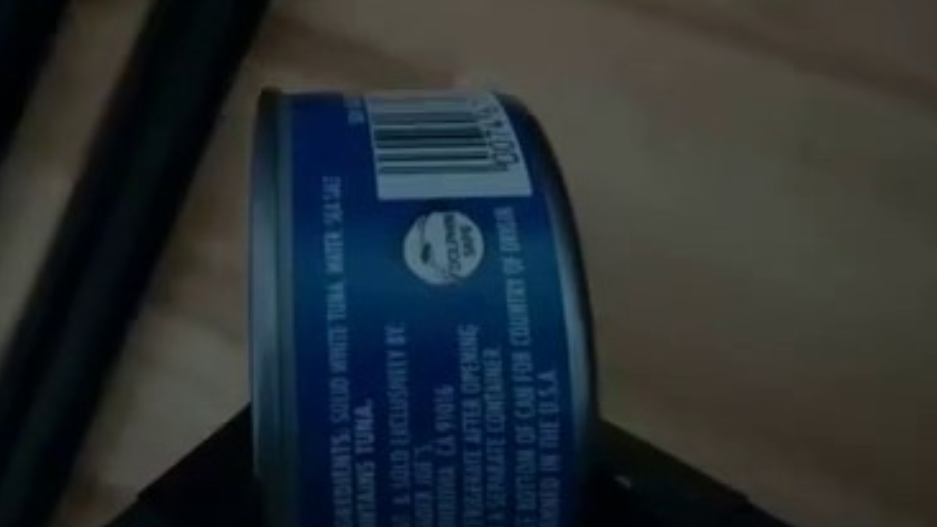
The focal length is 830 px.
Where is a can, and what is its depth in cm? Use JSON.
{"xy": [421, 290], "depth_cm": 8.1}
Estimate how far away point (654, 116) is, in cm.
19.5
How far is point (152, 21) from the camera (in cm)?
21.0
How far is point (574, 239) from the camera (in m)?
0.087
